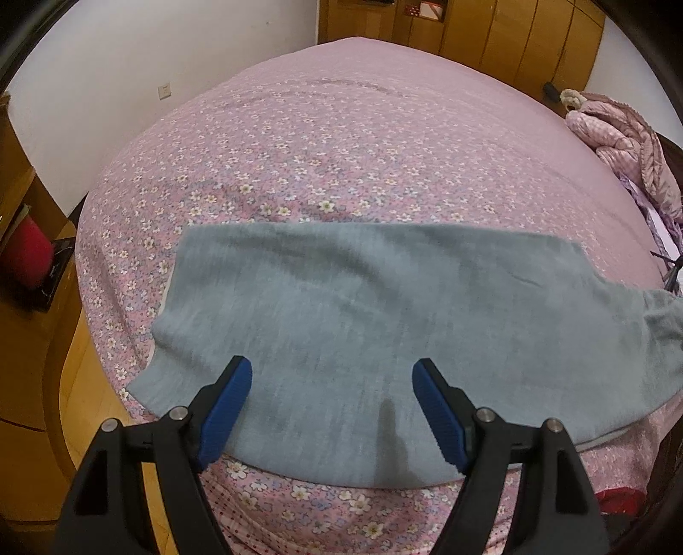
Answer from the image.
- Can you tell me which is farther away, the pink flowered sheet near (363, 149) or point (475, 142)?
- Point (475, 142).
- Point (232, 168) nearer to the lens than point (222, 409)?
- No
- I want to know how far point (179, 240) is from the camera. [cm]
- The camera is 19.8 centimetres from point (179, 240).
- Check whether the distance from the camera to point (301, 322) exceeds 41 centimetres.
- No
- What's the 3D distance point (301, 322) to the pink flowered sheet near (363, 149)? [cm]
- It's about 20.3 centimetres.
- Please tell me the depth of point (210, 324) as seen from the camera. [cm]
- It's 16.2 centimetres away.
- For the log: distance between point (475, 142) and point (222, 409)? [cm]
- It comes to 42.1 centimetres.
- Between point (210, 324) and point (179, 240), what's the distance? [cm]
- 9.1 centimetres or so.
